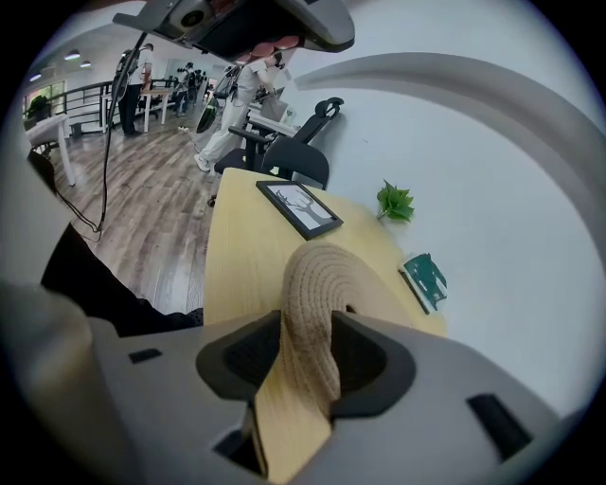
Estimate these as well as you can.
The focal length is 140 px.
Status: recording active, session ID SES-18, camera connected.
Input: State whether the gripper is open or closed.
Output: The gripper is partly closed, with its jaws around a tan woven item.
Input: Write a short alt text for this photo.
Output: A wide-angle view from a gripper holding a tan woven item over a light wooden table, with people standing in the room behind.
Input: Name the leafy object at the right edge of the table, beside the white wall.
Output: A small green plant
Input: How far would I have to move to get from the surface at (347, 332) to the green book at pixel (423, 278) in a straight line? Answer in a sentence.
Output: They're about 39.7 cm apart.
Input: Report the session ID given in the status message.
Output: SES-18
